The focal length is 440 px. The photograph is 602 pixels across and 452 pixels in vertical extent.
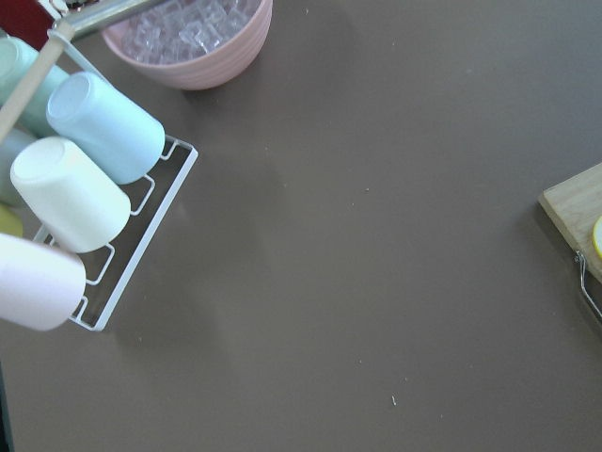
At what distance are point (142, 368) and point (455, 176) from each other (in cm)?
37.9

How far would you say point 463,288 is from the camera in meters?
0.418

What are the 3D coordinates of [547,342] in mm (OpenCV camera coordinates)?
(220, 102, 390)

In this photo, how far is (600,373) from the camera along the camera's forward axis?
37.6 centimetres

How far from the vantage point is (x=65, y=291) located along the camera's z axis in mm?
385

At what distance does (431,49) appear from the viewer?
505 mm

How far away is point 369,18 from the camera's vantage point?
0.534m

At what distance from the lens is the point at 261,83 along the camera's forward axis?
53.3 centimetres

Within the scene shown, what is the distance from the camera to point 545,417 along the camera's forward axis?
37.3cm

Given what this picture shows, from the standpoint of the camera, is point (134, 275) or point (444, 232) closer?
point (444, 232)

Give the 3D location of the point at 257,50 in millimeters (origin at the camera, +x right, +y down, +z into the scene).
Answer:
(-50, -203, 499)

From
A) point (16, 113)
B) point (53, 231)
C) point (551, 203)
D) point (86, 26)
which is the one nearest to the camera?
point (16, 113)

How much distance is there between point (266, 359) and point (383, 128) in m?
0.275

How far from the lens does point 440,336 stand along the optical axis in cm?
40.8

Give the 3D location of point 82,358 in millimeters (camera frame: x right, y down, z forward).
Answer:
(-234, 138, 466)

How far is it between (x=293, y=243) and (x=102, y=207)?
18.6cm

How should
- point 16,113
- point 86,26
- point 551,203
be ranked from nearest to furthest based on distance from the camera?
point 16,113 → point 551,203 → point 86,26

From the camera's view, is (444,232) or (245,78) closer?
(444,232)

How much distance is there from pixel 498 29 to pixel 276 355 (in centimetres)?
43.6

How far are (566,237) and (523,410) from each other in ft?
0.530

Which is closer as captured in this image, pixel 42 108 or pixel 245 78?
pixel 42 108

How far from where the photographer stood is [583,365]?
0.380 m

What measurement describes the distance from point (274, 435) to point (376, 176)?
0.277m
